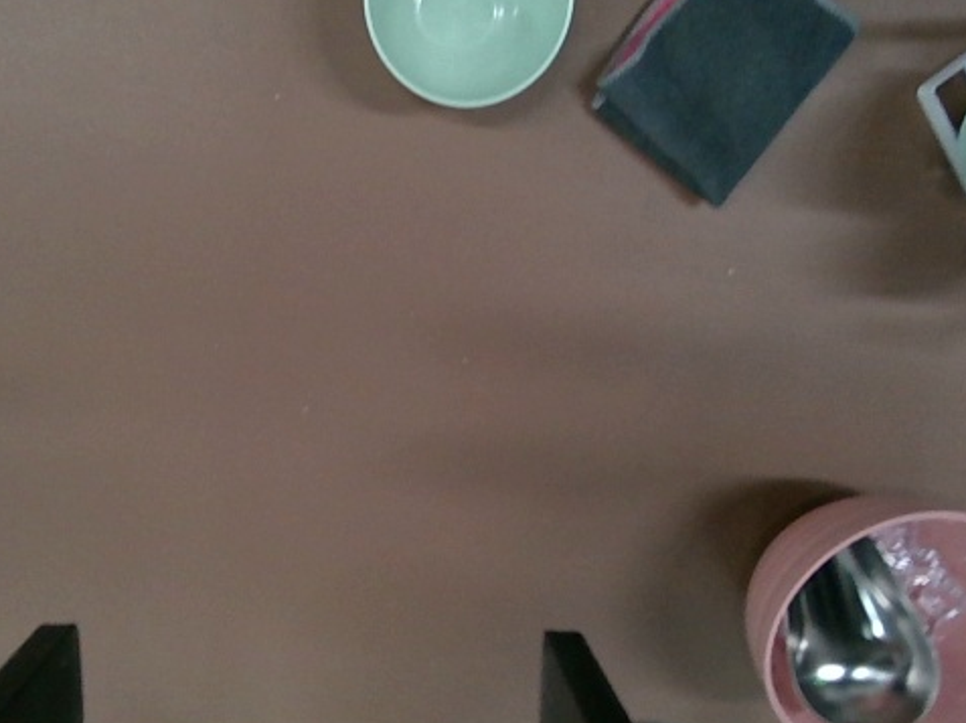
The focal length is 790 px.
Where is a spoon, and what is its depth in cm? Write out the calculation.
Location: (883, 632)
Opposite edges: (811, 705), (930, 645)
Span in pixels = sqrt((930 - 811)^2 + (705 - 645)^2) = 133 px
True span: about 9.3 cm
Distance from the camera = focal length * true span / span in pixels = 790 * 9.3 / 133 = 55.2 cm
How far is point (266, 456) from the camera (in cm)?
57.0
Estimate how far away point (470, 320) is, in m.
0.549
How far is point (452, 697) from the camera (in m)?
0.635
